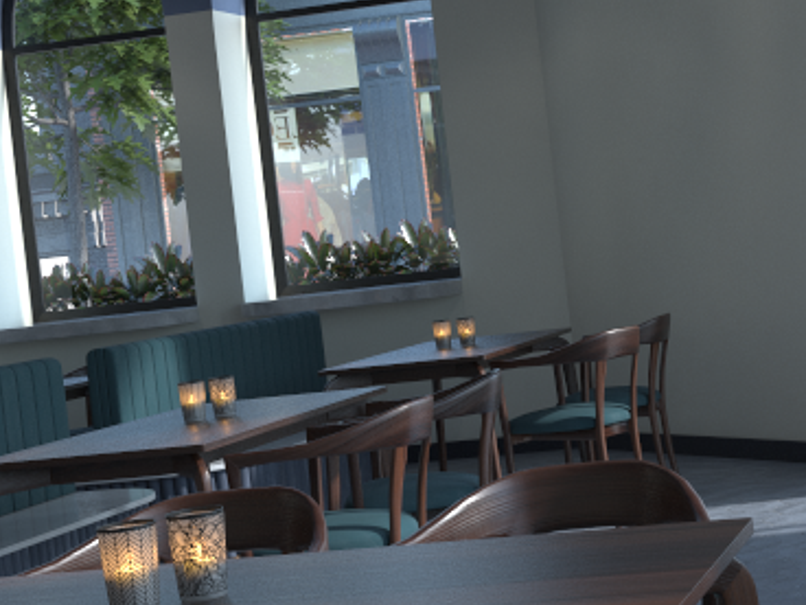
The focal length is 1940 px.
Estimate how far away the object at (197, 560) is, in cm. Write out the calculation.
Opposite edges: (194, 508), (203, 599)
Real size ≈ 12.6 cm
Size in pixels = √((203 − 194)² + (599 − 508)²) = 91 px
Depth = focal length × real size ÷ size in pixels = 1940 × 12.6 ÷ 91 = 268.6 cm
